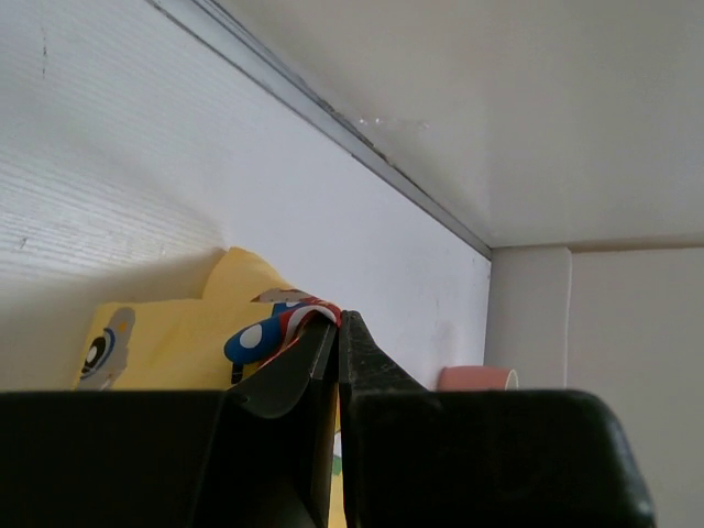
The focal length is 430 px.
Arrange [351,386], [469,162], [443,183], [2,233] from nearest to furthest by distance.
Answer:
[351,386], [2,233], [469,162], [443,183]

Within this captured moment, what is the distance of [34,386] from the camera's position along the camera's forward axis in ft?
0.695

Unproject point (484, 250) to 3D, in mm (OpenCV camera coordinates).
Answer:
(265, -41, 880)

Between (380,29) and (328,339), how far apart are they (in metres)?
0.285

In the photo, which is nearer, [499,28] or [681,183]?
[499,28]

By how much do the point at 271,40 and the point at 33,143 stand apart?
19.9cm

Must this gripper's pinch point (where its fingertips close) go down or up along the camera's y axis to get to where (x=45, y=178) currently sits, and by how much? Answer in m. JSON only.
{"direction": "up", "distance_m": 0.062}

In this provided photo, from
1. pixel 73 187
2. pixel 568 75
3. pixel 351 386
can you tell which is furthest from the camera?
pixel 568 75

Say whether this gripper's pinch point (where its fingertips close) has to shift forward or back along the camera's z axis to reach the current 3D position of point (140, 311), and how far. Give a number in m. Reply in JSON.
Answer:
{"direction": "forward", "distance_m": 0.076}

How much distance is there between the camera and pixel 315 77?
38.3 cm

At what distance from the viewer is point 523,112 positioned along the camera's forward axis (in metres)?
0.408

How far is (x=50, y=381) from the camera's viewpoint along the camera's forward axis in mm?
218

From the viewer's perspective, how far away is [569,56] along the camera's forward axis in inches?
12.82

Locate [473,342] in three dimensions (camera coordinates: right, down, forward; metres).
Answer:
(0.221, 0.135, 0.803)

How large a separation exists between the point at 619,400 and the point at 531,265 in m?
0.299

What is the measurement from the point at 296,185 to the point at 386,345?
0.767ft

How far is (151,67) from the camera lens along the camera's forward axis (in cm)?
26.2

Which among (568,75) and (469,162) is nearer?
(568,75)

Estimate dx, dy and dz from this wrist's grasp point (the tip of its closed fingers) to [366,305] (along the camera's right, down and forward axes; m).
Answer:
(0.019, 0.023, 0.327)

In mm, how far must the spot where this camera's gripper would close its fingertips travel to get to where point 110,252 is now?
164

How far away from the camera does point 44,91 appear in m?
0.214

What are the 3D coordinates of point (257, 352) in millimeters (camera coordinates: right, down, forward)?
(-31, 26, 135)

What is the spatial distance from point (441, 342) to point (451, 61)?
431 millimetres

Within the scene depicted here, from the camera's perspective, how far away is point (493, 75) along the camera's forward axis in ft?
1.170

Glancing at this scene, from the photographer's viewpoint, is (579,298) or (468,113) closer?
(468,113)

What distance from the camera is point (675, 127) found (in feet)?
1.334

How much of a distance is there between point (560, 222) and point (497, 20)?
501mm
